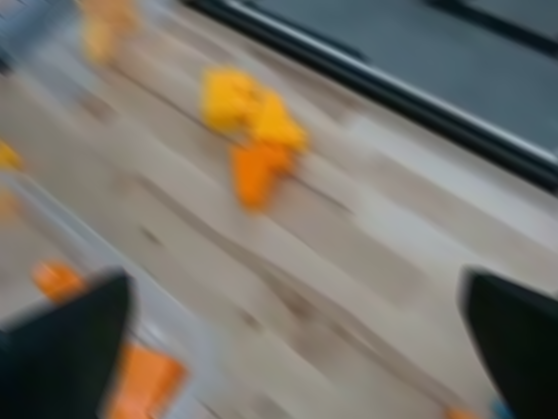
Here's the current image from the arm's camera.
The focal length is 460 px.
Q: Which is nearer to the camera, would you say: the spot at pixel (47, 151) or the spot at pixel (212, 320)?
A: The spot at pixel (212, 320).
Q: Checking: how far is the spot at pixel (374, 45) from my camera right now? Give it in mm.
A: 1695 mm.
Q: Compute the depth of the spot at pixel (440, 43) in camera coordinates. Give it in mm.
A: 1663 mm.
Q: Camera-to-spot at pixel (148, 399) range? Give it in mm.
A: 375 mm.
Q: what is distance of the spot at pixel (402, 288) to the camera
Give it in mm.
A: 427 mm.
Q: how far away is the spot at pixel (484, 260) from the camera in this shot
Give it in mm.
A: 430 mm.
